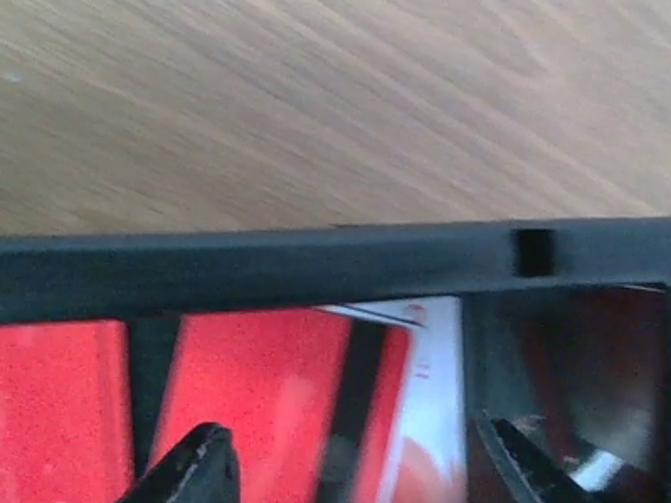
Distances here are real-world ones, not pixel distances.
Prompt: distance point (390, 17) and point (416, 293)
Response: approximately 4.2in

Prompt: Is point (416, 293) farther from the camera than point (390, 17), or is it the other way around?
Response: point (390, 17)

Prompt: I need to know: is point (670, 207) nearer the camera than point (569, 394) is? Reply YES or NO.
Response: NO

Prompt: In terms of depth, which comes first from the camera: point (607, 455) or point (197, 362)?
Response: point (607, 455)

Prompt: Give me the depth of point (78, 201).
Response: approximately 5.8in

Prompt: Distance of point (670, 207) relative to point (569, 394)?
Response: approximately 3.9in

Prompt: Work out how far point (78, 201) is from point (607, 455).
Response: approximately 4.7in

